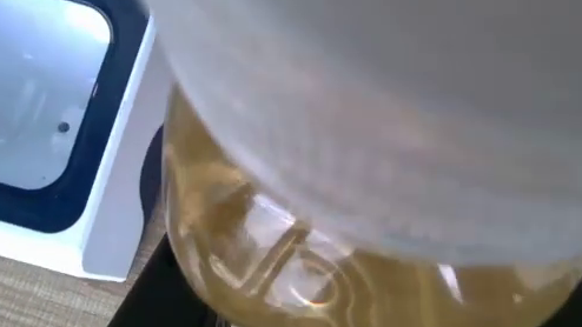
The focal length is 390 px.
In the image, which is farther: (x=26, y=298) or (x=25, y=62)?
(x=26, y=298)

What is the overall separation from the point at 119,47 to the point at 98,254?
0.247ft

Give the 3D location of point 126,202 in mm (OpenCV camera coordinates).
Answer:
(-62, 15, 148)

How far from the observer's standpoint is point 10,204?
0.127 metres

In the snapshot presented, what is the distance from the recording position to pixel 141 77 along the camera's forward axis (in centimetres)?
13.6

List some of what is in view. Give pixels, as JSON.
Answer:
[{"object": "liquid", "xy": [317, 253]}, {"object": "scanner window", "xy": [22, 88]}]

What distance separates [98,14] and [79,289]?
122mm

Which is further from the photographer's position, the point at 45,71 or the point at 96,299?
the point at 96,299

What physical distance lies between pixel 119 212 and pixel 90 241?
16 mm

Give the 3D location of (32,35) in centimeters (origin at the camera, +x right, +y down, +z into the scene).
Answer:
(-9.3, -4.6, 14.0)

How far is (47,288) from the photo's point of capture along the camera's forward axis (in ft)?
0.582

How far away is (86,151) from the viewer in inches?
5.18

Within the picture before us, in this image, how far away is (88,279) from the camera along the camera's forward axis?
0.586ft

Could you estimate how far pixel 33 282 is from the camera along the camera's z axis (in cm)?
17.8

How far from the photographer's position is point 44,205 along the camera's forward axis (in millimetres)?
127

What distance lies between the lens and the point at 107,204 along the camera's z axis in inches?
5.32

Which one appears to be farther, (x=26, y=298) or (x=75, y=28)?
(x=26, y=298)
